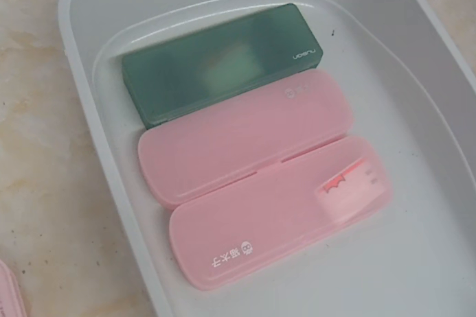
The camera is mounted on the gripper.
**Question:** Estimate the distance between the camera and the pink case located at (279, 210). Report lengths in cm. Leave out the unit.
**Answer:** 40.5

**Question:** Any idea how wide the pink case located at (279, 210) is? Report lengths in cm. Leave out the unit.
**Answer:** 7.3

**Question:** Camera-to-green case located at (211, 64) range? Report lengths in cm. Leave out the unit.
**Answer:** 43.2

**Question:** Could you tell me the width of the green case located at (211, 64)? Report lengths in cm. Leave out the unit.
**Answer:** 7.0

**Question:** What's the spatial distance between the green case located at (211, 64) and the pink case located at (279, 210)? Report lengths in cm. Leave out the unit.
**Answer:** 14.4

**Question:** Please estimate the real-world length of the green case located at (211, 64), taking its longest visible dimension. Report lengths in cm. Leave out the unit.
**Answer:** 18.9

